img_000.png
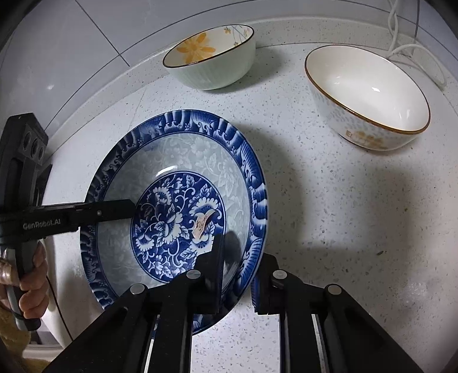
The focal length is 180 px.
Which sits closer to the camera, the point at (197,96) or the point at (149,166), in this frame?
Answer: The point at (149,166).
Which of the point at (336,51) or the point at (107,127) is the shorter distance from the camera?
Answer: The point at (336,51).
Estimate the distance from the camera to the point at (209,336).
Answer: 4.6 in.
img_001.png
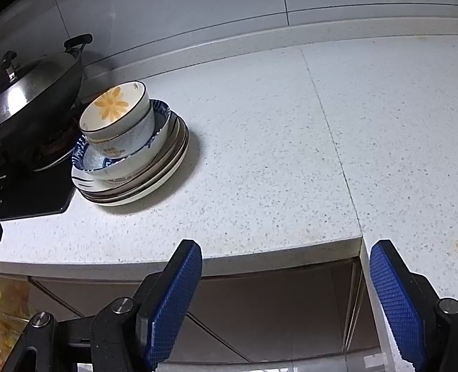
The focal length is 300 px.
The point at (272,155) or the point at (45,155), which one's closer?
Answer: The point at (272,155).
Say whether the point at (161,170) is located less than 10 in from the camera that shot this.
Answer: No.
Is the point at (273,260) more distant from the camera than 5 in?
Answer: Yes.
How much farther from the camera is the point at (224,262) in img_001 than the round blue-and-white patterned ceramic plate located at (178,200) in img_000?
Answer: 7.3 in.
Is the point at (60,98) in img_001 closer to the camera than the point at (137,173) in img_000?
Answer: No.
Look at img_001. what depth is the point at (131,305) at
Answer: 3.1 in.
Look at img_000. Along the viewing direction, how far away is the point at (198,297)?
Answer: 2.7 in.
